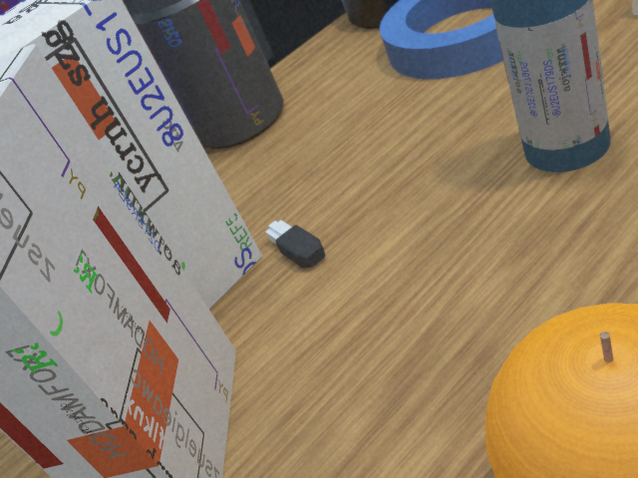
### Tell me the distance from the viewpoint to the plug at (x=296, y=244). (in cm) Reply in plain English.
From the lens, the plug at (x=296, y=244) is about 40 cm away.

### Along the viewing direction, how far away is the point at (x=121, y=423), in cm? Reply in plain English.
The point at (x=121, y=423) lies at roughly 25 cm from the camera.

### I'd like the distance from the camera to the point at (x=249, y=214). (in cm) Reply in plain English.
The camera's distance to the point at (x=249, y=214) comes out to 46 cm.

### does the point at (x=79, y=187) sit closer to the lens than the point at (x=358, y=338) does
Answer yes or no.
Yes

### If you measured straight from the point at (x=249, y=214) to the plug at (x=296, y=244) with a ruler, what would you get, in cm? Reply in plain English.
The actual distance between the point at (x=249, y=214) and the plug at (x=296, y=244) is close to 7 cm.

